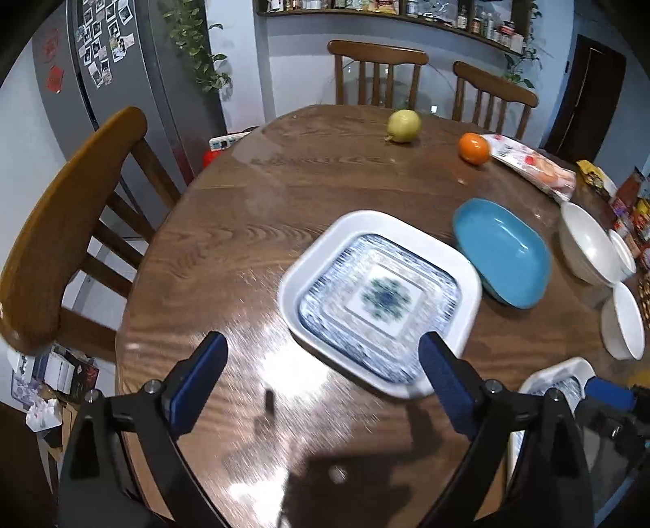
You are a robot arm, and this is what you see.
How distant is the surface at (207, 327) from the surface at (420, 172), in centimeters?
33.5
How far apart are the surface at (248, 428) and the surface at (352, 427) in real space, point to point, in centimeters?
7.7
Please identify which of the surface at (195, 381) and the surface at (420, 172) is nearest the camera.
surface at (195, 381)
Which one's nearer, the surface at (207, 327) or the surface at (352, 427)?
surface at (352, 427)
What's the as-the-crow-flies distance from the surface at (195, 381) to the surface at (508, 386), in centimeters?
23.5
how far away is the surface at (214, 432) from the camera in this shot
Use centimeters.
14.5
